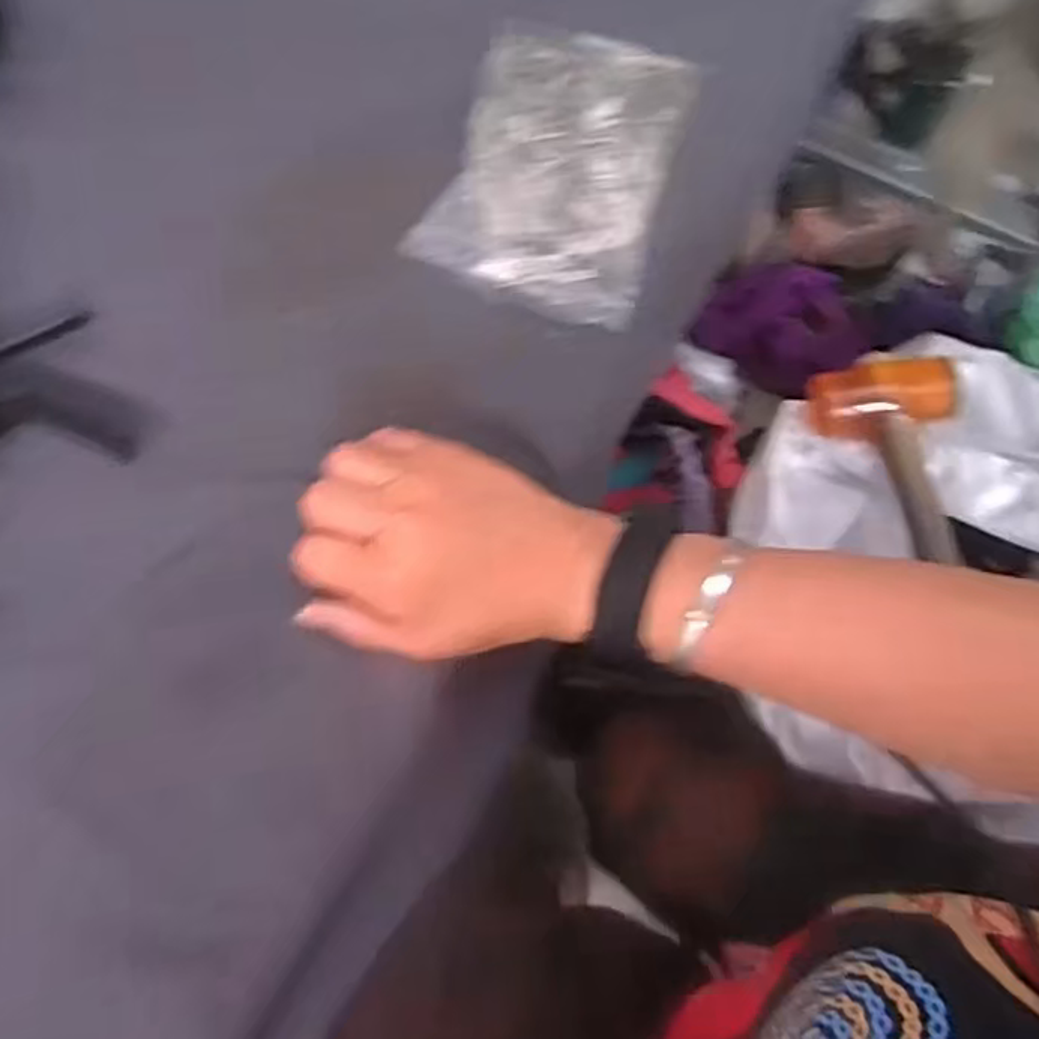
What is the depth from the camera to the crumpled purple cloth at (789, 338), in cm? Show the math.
Edges: (726, 273), (854, 361)
Real size across the view ≈ 16.4 cm
Size in pixels = sqrt((854 - 726)^2 + (361 - 273)^2) = 155 px
Focal length ≈ 910 px
Distance from the camera = focal length * real size / size in pixels = 910 * 16.4 / 155 = 96.3 cm
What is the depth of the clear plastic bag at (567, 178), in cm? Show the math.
Edges: (611, 38), (523, 304)
Real size across the view ≈ 14.2 cm
Size in pixels = sqrt((611 - 523)^2 + (304 - 38)^2) = 280 px
Distance from the camera = focal length * real size / size in pixels = 910 * 14.2 / 280 = 46.1 cm
